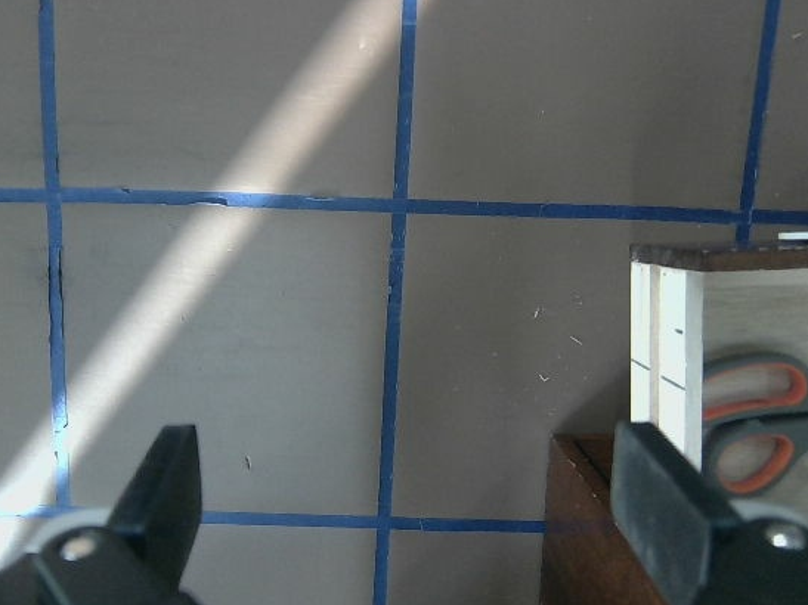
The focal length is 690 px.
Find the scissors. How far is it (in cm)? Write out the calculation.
Pixel: (761, 397)
Endpoints: (759, 353), (759, 493)
Apparent size = 493 - 353 = 140 px
True size ≈ 7.8 cm
Distance from the camera = focal length * true size / apparent size = 690 * 7.8 / 140 = 38.4 cm
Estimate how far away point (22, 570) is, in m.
0.10
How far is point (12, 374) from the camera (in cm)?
49.1
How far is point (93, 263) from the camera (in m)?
0.48
